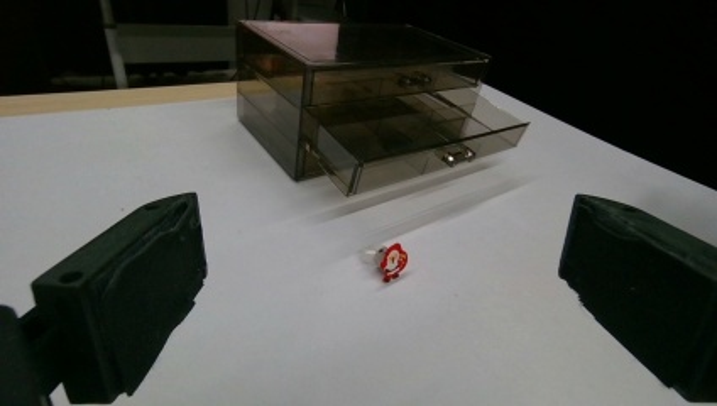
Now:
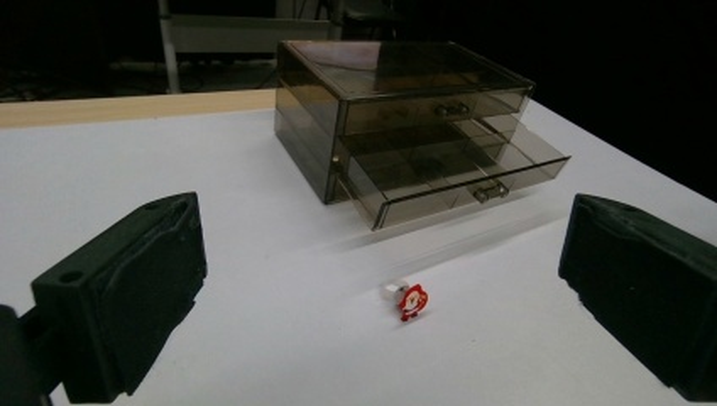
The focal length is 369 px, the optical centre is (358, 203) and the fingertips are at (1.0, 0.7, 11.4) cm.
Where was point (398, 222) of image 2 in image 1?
[371, 188]
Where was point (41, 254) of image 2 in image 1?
out of view
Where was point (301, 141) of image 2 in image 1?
[268, 122]
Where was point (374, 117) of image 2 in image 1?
[339, 89]
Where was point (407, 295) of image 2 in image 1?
[387, 255]
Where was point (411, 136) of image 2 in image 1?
[376, 109]
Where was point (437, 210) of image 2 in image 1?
[408, 176]
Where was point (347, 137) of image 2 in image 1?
[314, 107]
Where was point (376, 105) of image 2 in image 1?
[340, 74]
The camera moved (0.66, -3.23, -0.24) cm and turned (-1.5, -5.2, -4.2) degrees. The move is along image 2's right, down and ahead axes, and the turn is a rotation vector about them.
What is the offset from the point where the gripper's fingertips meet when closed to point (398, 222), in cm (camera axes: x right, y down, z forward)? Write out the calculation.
In image 1: (371, 188)
Lens distortion: small
Without the rotation = (371, 188) rotated by (1.5, 5.2, 4.2) degrees = (406, 180)
Disparity in y = 180 - 222 = -42 px
Pixels from centre = 180 - 203 = -23 px
Depth = (focal length · move down - pixels from centre · move ahead) / disparity = (369 · (-3.23) - (-23) · (-0.24)) / (-42) = (-1191.87 - 5.52) / (-42) = -1197.39 / (-42) = 28.5 cm
Right of the camera = (x - centre x) · depth / focal length = (398 - 358) · 28.5 / 369 = 3.1 cm
Down from the camera = (y - centre y) · depth / focal length = (222 - 203) · 28.5 / 369 = 1.5 cm
Offset = (right, down, depth) - fingertips = (3.1, 1.5, 28.5) - (1.0, 0.7, 11.4) = (2.1, 0.8, 17.1) cm
Is that point where the fingertips would close? no
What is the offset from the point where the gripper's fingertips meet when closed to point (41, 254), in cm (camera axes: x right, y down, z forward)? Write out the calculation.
In image 1: out of view, so can't triangulate
Depth ≈ 24.6 cm
Right of the camera ≈ -21.5 cm
Down from the camera ≈ 3.5 cm
Offset = (right, down, depth) - fingertips = (-21.5, 3.5, 24.6) - (1.0, 0.7, 11.4) = (-22.5, 2.8, 13.2) cm
Is that point where the fingertips would close? no
